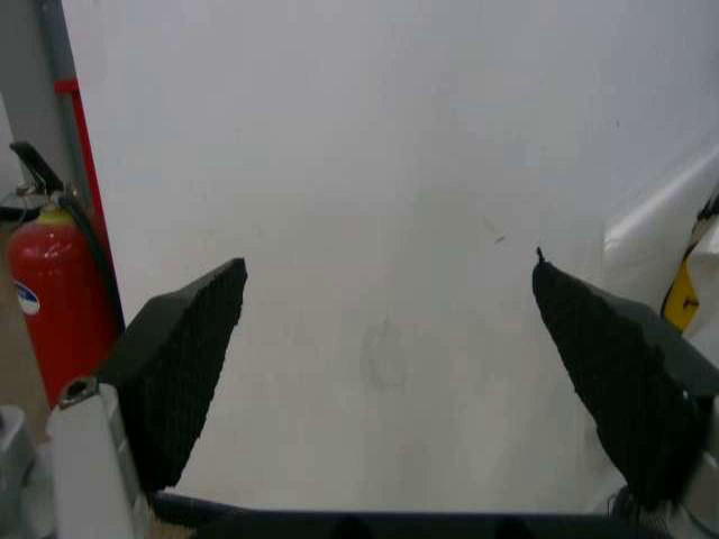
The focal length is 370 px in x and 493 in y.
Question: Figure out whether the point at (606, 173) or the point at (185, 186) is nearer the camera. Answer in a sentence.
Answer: The point at (185, 186) and the point at (606, 173) differ in depth, and the closer of them is the point at (606, 173).

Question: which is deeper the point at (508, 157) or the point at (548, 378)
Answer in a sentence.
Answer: Checking the point at (508, 157) against the point at (548, 378), the farther from the camera turns out to be the point at (548, 378).

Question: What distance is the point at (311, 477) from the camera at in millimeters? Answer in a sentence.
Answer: In camera coordinates, the point at (311, 477) has a depth of 617 mm.

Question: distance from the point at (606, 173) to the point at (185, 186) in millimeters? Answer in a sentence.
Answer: The distance separating the point at (606, 173) and the point at (185, 186) is roughly 528 mm.

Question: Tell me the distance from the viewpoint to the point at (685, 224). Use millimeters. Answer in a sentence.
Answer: Along the camera's viewing axis, the point at (685, 224) is 399 mm out.

